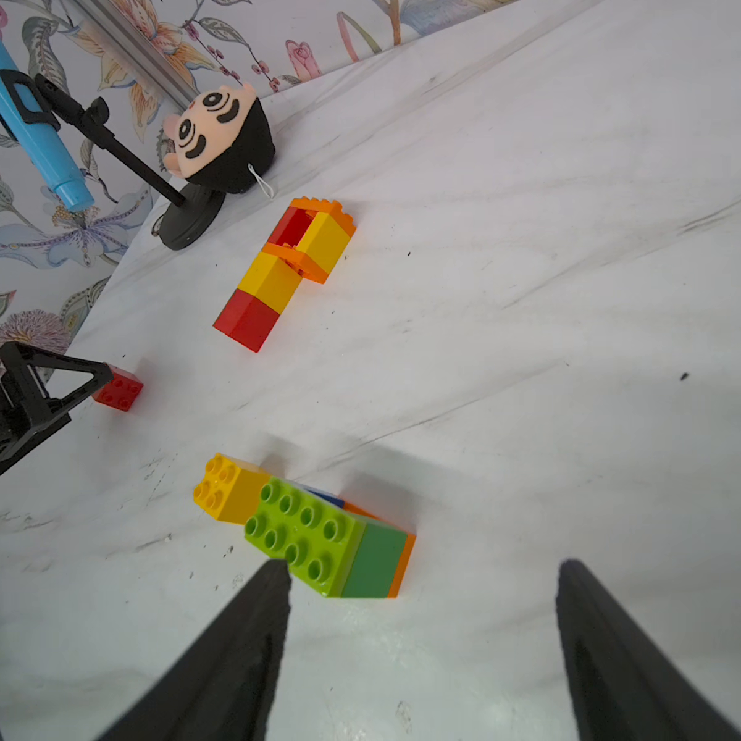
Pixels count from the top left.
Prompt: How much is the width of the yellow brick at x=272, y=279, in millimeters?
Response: Probably around 42 millimeters.

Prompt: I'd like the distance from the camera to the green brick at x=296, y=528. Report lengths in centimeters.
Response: Its depth is about 20.0 centimeters.

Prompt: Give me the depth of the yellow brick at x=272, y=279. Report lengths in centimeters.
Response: 36.2 centimeters.

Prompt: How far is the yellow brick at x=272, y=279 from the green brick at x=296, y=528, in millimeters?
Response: That's roughly 225 millimeters.

